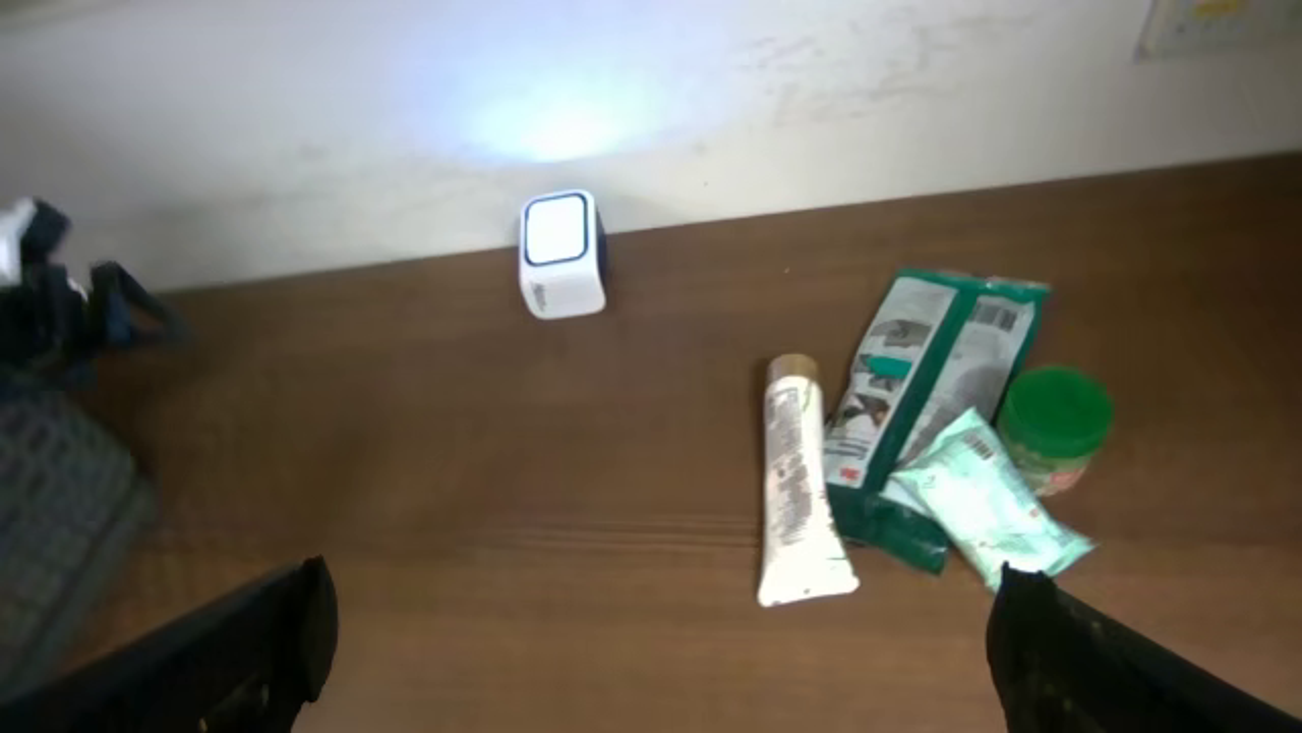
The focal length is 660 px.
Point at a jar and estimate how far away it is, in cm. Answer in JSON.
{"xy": [1054, 414], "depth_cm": 45.9}
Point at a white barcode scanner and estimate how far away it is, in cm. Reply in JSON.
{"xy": [562, 237], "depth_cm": 72.8}
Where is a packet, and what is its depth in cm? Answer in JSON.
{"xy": [961, 477], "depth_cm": 47.5}
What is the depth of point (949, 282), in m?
0.637
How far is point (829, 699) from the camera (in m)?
0.456
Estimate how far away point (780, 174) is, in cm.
74.5
